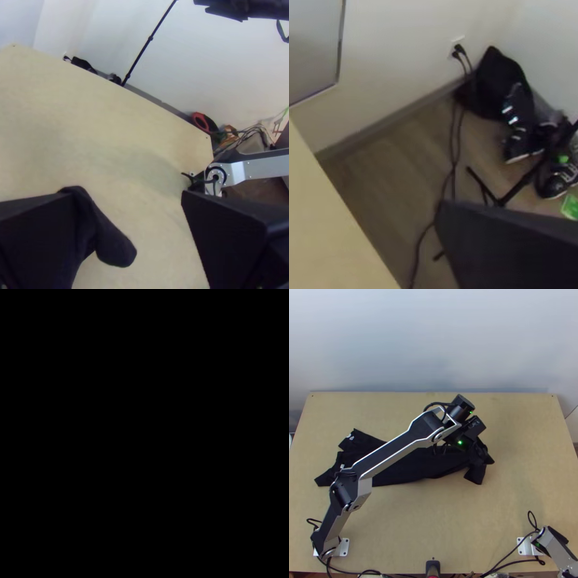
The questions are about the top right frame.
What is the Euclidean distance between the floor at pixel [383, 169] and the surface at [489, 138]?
About 53.3 cm.
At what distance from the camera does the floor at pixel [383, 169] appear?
It's 146.8 cm away.
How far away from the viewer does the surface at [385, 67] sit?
114.2 cm.
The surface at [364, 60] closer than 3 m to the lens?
Yes.
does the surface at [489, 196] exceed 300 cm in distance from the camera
No.
